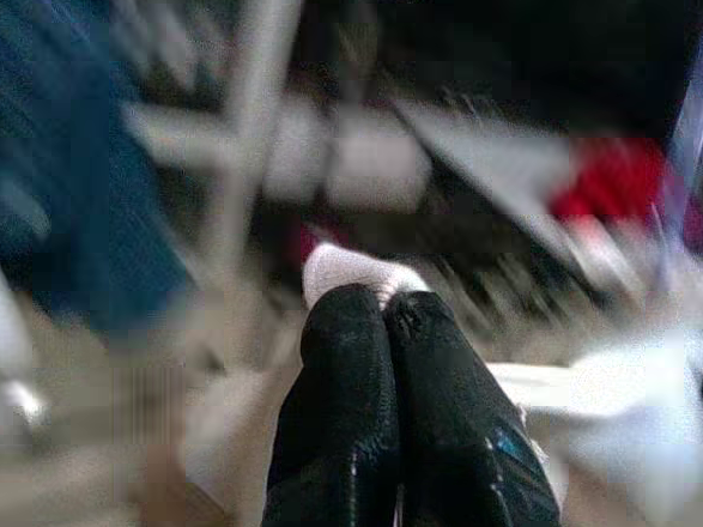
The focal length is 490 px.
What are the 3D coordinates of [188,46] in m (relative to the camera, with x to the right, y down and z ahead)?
(-0.308, -0.411, 0.913)

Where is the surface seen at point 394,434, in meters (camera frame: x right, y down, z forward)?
(0.005, 0.022, 0.061)

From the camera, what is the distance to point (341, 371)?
2.57 inches

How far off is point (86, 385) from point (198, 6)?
2.325 feet

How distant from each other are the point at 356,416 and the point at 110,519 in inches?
36.80

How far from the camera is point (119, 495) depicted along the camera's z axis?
0.81m

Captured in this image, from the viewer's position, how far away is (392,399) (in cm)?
6.5

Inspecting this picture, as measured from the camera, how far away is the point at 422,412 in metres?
0.06

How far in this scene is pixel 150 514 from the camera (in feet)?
2.46

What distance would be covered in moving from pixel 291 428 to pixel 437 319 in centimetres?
3.0

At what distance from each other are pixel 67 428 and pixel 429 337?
94.0 centimetres

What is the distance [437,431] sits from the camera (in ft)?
0.20

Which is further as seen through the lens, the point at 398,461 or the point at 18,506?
the point at 18,506

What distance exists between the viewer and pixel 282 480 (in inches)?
2.35

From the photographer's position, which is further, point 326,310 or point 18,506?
point 18,506

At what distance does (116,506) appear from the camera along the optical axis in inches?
31.64

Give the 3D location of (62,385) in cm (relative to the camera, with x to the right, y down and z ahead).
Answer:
(-50.9, 21.5, 83.8)

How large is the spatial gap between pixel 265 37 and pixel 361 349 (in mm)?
991

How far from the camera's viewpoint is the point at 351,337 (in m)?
0.07

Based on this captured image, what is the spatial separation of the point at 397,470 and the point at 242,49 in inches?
39.99

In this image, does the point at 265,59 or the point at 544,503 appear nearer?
the point at 544,503
